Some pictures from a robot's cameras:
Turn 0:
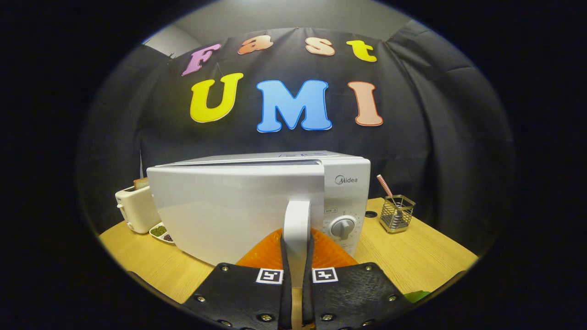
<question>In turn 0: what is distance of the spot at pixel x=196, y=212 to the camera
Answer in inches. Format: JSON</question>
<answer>{"result_in": 5.9}</answer>
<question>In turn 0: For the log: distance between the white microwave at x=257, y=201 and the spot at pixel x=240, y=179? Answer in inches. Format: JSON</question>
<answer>{"result_in": 1.1}</answer>
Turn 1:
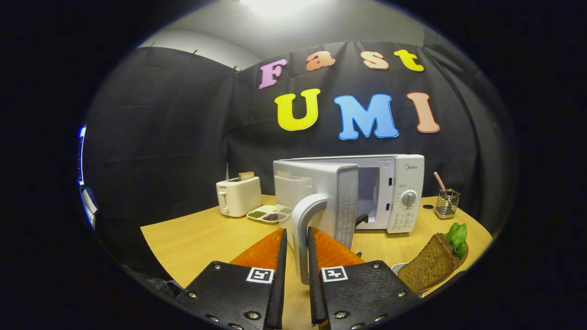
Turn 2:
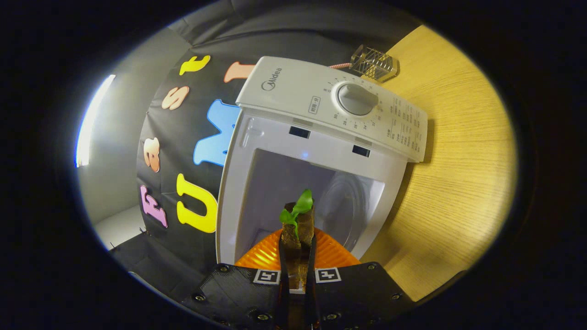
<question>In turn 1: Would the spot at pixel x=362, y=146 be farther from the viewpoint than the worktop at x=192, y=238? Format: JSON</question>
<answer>{"result": true}</answer>
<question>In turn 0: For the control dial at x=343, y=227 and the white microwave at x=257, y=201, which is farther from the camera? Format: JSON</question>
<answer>{"result": "control dial"}</answer>
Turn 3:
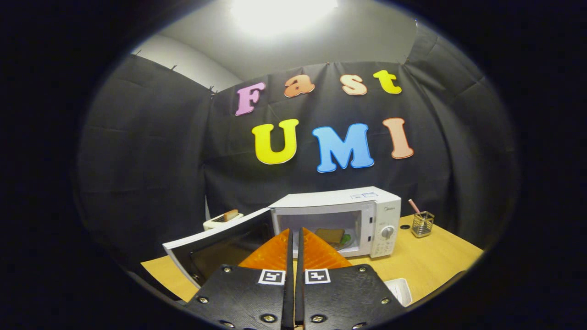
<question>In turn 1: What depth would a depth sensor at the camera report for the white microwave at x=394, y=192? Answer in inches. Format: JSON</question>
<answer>{"result_in": 12.0}</answer>
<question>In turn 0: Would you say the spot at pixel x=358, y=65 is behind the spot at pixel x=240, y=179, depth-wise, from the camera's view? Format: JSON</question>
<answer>{"result": true}</answer>
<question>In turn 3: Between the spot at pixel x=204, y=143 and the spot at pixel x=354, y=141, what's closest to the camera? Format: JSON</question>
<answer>{"result": "spot at pixel x=354, y=141"}</answer>
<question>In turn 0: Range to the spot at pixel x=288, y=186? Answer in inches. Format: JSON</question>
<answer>{"result_in": 5.3}</answer>
